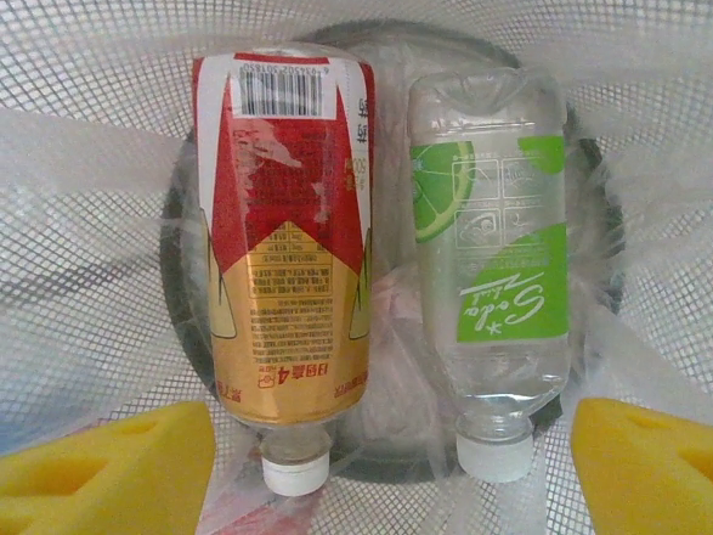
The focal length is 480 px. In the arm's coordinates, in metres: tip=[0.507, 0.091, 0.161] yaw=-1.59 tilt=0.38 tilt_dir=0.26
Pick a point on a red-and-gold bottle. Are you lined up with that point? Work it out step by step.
Red-and-gold bottle: pixel (287, 255)
Where the gripper would land: (420, 288)
Error right in the image ≈ -0.045 m
Error up in the image ≈ 0.024 m
Image right, in the arm's axes = (cos(yaw), sin(yaw)) = (cos(-1.59), sin(-1.59)) = (-0.019, -1.000)
Image up, in the arm's axes = (-sin(yaw), cos(yaw)) = (1.000, -0.019)
Move = error right × image right + error up × image up = -0.045 × (-0.019, -1.000) + 0.024 × (1.000, -0.019) = (0.025, 0.045) m
Goal = tip + move = (0.507, 0.091) + (0.025, 0.045) = (0.532, 0.136) m
Distance to move = √(0.025² + 0.045²) = 0.051 m
Lined up (within 0.02 m)? 0.051 ≥ 0.02, so no
